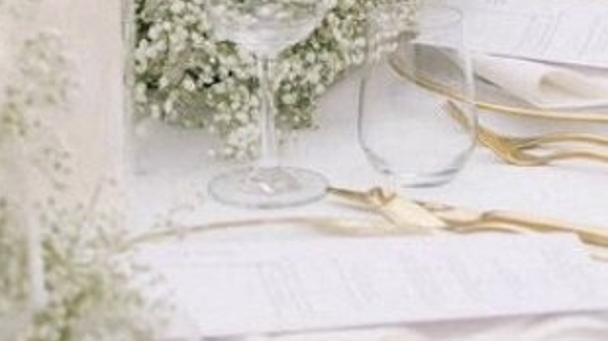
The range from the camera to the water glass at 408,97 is 2.0 m.
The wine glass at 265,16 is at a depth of 2.0 m.
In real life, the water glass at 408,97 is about 0.1 m long.
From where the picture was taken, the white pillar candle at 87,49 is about 2.0 m away.
